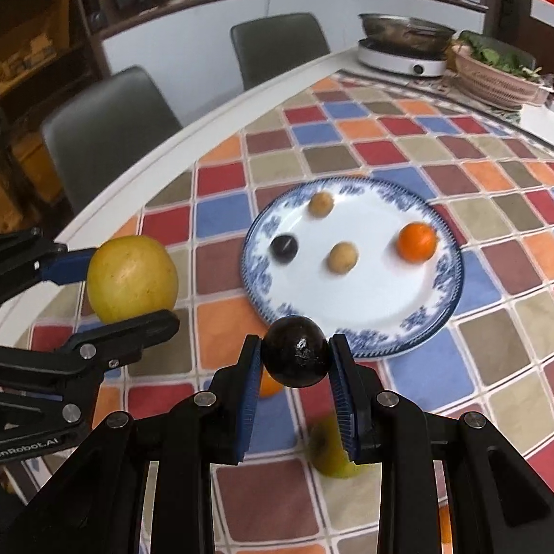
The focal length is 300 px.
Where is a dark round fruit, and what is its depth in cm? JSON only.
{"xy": [294, 348], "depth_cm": 10.3}
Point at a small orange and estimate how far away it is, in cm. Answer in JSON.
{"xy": [417, 239], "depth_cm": 26.3}
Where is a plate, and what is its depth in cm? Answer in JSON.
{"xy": [388, 304], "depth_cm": 25.7}
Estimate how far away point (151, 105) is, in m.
0.706
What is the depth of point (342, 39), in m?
1.479
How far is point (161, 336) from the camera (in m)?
0.125
